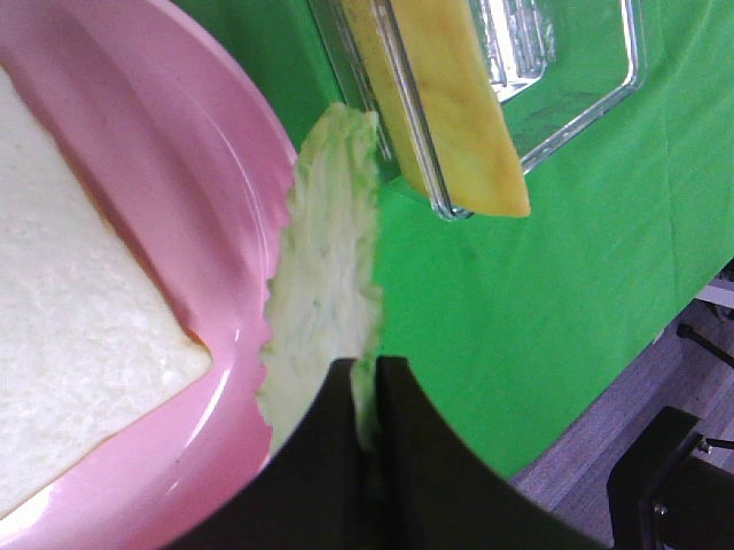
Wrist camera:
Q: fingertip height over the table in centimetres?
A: 10.5 cm
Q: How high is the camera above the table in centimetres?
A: 19.2 cm
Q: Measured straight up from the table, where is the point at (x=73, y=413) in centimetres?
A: 2.7 cm
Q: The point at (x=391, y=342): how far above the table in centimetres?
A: 0.0 cm
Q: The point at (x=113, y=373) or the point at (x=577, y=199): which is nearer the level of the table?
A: the point at (x=577, y=199)
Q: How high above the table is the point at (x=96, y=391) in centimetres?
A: 2.7 cm
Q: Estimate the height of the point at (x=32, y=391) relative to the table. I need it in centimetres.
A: 2.7 cm
